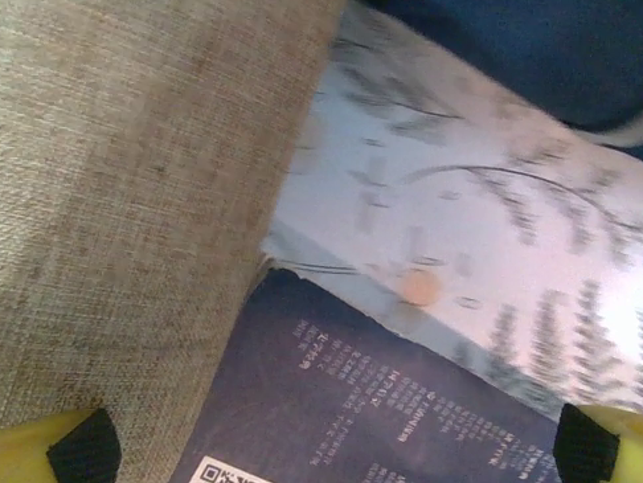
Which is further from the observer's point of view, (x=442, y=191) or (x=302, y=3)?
(x=442, y=191)

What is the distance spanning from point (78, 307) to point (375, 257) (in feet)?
0.266

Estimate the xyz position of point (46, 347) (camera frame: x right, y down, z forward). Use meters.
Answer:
(-0.050, 0.019, 0.093)

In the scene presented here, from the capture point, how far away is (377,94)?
5.71 inches

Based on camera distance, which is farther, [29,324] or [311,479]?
[311,479]

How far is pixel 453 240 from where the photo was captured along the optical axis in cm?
15.7

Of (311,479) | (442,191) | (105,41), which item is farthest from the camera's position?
(442,191)

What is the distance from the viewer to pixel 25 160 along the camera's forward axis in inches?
3.44

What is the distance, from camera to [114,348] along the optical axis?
0.099 metres

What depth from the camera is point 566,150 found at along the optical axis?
17.1 centimetres

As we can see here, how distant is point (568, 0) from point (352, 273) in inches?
3.32

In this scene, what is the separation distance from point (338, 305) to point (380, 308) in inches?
0.61

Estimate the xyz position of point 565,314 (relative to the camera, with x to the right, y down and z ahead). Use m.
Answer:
(0.084, 0.025, 0.176)

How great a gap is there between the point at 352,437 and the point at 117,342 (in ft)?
0.227

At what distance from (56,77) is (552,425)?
16.4cm

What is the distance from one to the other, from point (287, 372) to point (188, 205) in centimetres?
5.5

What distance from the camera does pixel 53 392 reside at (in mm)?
95

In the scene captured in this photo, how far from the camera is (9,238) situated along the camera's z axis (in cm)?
8.8

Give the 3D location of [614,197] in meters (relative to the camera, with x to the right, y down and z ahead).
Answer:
(0.104, -0.015, 0.181)

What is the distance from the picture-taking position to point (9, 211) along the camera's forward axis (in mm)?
87

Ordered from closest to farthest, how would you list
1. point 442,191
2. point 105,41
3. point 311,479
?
point 105,41, point 311,479, point 442,191

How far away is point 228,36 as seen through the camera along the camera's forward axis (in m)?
0.098
